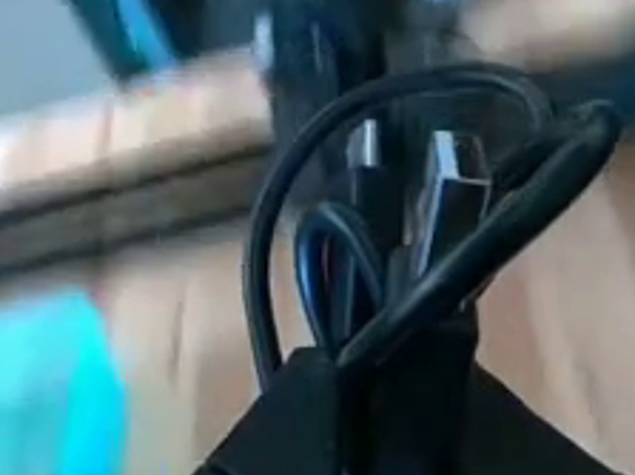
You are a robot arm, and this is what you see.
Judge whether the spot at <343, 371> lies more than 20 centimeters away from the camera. no
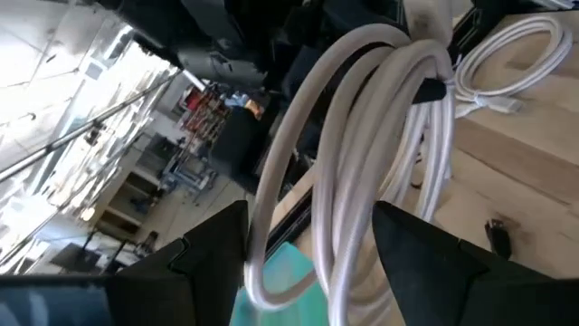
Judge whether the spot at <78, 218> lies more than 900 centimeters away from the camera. no
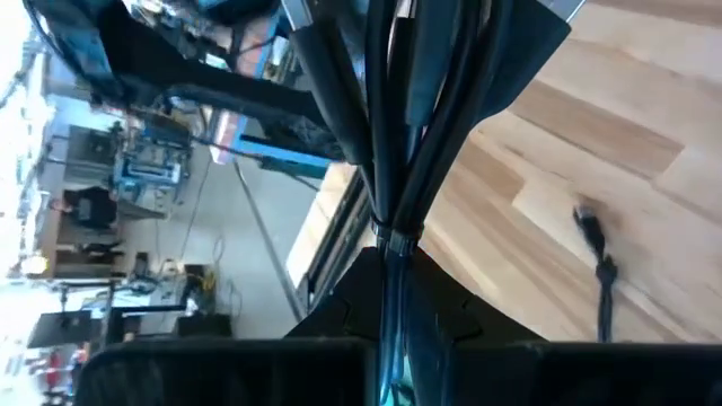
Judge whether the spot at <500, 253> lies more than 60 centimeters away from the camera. no
